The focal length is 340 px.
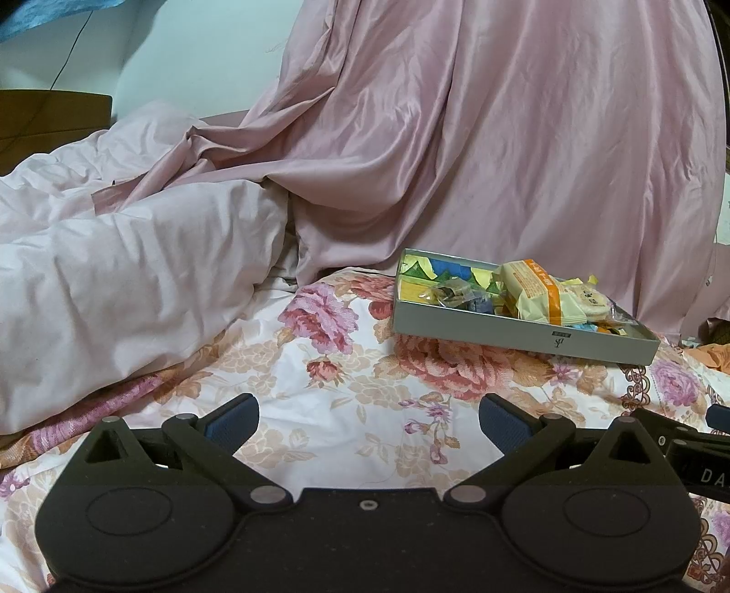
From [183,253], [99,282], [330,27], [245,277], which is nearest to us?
[99,282]

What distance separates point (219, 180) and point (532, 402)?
0.49 m

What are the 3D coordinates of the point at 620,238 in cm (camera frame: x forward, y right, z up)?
(61.9, 58.2, 17.6)

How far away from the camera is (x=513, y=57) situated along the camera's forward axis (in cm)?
57.3

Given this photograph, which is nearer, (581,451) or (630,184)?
(581,451)

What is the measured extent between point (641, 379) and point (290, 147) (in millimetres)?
706

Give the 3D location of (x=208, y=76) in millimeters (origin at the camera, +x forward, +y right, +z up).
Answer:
(789, -504, 745)

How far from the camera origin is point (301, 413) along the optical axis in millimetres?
311

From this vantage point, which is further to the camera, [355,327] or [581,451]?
[355,327]

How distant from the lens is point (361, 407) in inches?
13.22

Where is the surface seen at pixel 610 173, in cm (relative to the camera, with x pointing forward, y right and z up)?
(55.0, 51.8, 30.2)

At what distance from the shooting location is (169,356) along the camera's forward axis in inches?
11.35

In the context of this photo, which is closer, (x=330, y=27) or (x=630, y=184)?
(x=330, y=27)

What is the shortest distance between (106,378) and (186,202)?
206 millimetres

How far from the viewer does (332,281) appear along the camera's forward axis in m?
0.48

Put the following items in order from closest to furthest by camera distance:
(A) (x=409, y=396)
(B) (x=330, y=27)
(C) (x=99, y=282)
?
(C) (x=99, y=282), (A) (x=409, y=396), (B) (x=330, y=27)

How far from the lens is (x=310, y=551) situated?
4.5 cm

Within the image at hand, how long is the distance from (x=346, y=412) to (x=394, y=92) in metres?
0.60

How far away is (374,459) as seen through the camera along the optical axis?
0.27m

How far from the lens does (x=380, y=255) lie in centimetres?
62.8

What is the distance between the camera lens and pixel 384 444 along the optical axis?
0.935ft

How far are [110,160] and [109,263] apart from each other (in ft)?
1.54

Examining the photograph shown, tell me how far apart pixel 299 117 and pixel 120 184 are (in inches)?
13.86
